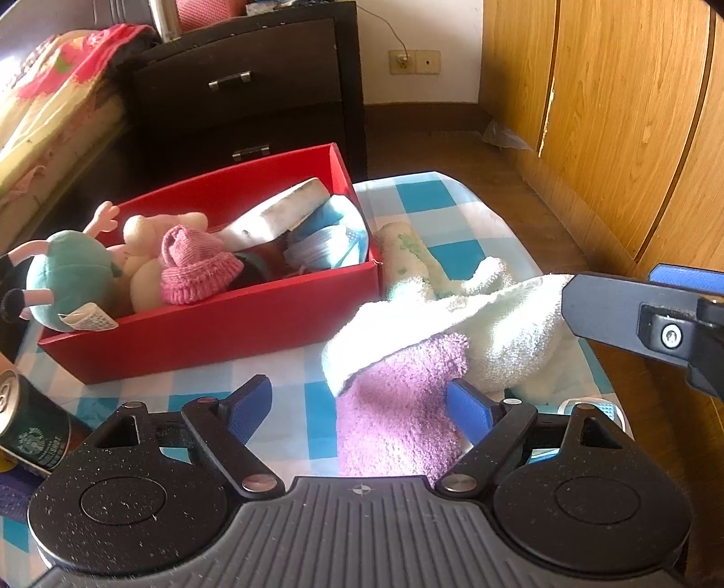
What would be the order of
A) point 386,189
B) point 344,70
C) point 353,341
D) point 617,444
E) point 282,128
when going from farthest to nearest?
point 282,128
point 344,70
point 386,189
point 353,341
point 617,444

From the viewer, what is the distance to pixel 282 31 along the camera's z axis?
0.482 m

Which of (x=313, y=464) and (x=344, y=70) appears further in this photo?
(x=344, y=70)

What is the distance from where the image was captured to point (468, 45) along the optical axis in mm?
820

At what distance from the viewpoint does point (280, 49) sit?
51.2 centimetres

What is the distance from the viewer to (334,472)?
0.188m

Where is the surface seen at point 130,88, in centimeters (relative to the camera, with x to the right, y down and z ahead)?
(-51.1, -48.1, 49.9)

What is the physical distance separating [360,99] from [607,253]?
613mm

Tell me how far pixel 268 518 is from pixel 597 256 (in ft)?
2.494

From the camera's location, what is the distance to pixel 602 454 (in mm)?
58

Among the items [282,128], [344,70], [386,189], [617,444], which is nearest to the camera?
[617,444]

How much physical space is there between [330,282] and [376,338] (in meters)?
0.051

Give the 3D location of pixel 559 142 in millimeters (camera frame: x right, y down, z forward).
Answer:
(459, -377, 619)

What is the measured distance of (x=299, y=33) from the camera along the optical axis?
49.0 cm

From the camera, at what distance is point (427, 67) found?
89.0cm

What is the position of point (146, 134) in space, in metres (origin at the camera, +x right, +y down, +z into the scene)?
(-0.497, -0.397, 0.593)

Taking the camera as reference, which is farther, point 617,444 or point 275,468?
point 275,468

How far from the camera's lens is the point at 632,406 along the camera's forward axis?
439mm

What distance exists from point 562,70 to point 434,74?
0.517 metres

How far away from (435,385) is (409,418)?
0.020m

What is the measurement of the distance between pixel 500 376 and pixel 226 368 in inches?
7.48

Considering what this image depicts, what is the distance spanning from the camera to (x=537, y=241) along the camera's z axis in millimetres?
682

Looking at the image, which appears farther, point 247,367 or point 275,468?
point 247,367
